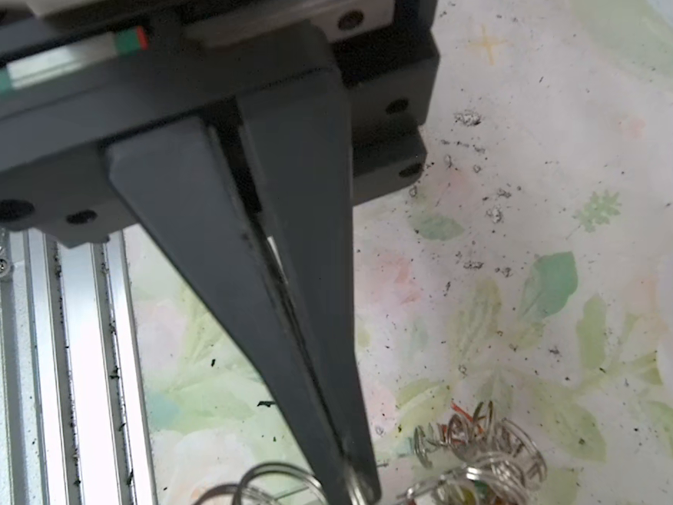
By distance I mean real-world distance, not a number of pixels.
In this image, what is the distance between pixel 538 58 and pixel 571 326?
0.614 feet

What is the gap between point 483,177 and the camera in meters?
0.348

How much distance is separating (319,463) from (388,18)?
9.1 centimetres

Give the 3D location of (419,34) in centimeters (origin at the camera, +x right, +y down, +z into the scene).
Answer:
(2.0, -4.6, 12.3)

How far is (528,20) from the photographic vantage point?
0.389 m

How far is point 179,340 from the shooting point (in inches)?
12.96

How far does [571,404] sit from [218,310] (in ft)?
0.863

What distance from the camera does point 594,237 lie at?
0.326 meters

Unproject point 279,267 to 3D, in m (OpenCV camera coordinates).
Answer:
(-0.011, 0.004, 0.107)

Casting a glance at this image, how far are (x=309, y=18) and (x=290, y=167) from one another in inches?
1.22

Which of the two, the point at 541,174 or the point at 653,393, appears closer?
the point at 653,393

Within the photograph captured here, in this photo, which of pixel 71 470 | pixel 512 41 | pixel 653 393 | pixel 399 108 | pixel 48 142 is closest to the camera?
pixel 48 142

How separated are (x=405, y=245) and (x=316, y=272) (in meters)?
0.241

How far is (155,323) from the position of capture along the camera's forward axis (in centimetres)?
33.5

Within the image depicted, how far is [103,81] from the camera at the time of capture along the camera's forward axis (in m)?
0.102

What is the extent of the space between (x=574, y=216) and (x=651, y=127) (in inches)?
3.46

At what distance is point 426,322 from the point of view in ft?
1.040

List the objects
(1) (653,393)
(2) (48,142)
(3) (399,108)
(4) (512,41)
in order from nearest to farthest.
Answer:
(2) (48,142) < (3) (399,108) < (1) (653,393) < (4) (512,41)

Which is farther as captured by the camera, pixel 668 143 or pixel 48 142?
pixel 668 143

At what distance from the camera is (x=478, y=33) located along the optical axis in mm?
389

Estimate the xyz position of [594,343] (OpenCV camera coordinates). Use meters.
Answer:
(0.161, 0.054, 0.302)

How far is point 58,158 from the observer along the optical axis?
101 millimetres

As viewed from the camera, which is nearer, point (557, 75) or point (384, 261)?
point (384, 261)
